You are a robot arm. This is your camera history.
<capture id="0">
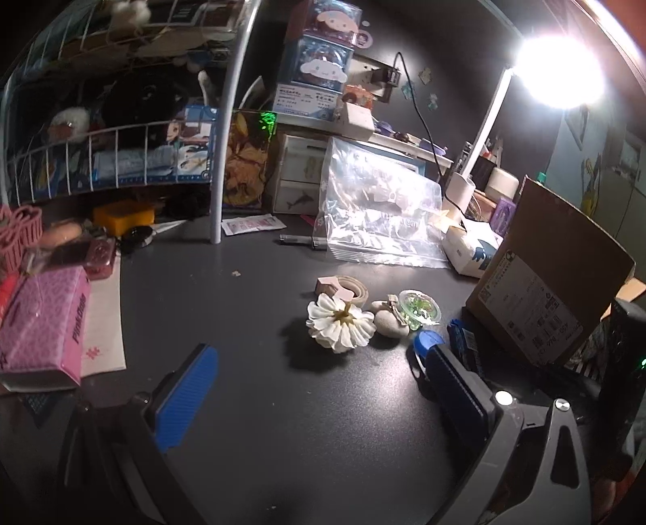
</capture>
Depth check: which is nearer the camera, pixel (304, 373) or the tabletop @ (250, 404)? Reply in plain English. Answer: Between pixel (304, 373) and the tabletop @ (250, 404), the one closer to the camera is the tabletop @ (250, 404).
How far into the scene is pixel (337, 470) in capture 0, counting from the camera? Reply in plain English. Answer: Pixel (337, 470) in capture 0 sits 11.2 centimeters from the camera.
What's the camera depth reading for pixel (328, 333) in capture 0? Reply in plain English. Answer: From where the picture was taken, pixel (328, 333) in capture 0 is about 17.3 centimeters away.
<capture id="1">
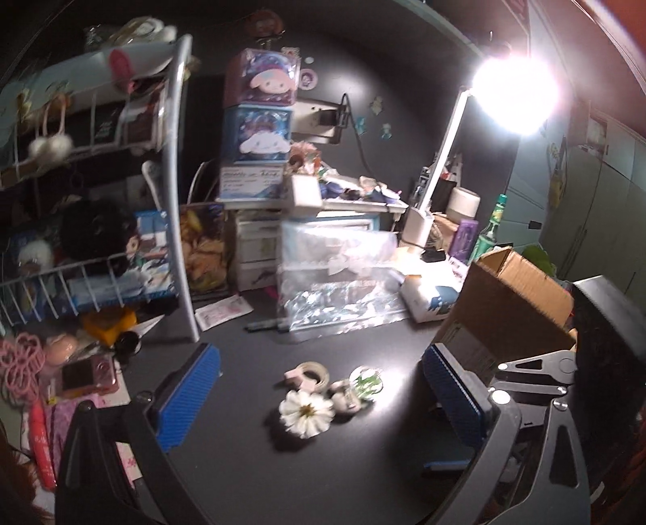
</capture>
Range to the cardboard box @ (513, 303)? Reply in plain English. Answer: The distance from the camera to the cardboard box @ (513, 303) is 19.1 centimeters.
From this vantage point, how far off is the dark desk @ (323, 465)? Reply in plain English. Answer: As far as I can tell, the dark desk @ (323, 465) is 19.4 centimeters from the camera.
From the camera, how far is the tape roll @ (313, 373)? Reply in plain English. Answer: The scene depth at the tape roll @ (313, 373) is 28.8 centimeters.
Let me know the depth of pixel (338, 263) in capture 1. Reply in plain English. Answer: Pixel (338, 263) in capture 1 has a depth from the camera of 38.2 centimeters.
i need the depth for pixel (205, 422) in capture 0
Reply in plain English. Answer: From where the picture was taken, pixel (205, 422) in capture 0 is about 11.8 centimeters away.
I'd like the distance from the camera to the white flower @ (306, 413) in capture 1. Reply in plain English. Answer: The camera sees the white flower @ (306, 413) in capture 1 at a depth of 22.2 centimeters.
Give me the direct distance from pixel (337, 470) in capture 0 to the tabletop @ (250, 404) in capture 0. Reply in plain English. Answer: From pixel (337, 470) in capture 0 to the tabletop @ (250, 404) in capture 0 it is 6.9 centimeters.
